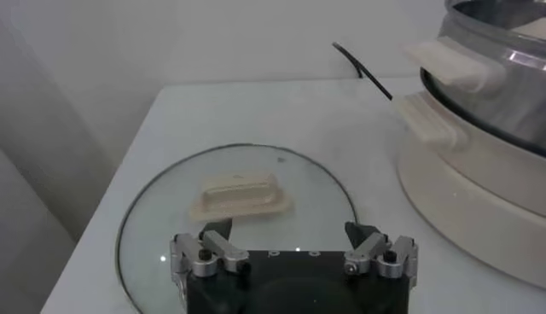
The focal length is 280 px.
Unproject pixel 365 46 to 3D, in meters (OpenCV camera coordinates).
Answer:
(0.194, -0.238, 0.596)

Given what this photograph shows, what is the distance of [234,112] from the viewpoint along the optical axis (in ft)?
1.716

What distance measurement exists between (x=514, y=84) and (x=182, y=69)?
1.833 ft

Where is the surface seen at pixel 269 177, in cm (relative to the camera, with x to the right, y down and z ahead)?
(-0.6, 2.1, 30.6)

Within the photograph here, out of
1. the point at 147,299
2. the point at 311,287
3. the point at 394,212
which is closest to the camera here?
the point at 311,287

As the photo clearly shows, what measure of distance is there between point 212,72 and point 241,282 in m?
0.543

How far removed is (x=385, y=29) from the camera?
22.58 inches

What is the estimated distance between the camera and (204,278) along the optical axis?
5.55 inches

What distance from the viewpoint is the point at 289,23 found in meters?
0.553

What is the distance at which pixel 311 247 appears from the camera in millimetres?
310

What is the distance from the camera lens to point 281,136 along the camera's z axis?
1.526 feet

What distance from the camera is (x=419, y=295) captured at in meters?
0.276

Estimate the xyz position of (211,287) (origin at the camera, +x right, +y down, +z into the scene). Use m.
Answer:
(-0.030, 0.062, 0.134)

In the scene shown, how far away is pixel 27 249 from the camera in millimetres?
567

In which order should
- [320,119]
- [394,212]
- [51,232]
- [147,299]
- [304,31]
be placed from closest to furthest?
1. [147,299]
2. [394,212]
3. [320,119]
4. [304,31]
5. [51,232]

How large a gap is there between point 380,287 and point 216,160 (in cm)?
31.5

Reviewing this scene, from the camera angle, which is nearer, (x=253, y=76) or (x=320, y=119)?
(x=320, y=119)

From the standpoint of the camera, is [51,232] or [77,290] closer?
[77,290]

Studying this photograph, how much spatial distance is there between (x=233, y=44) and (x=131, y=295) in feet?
1.562

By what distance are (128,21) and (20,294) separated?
569 millimetres

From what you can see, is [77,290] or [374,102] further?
[374,102]

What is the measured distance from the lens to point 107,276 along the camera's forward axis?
0.293 metres

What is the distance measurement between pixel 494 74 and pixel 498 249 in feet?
0.563
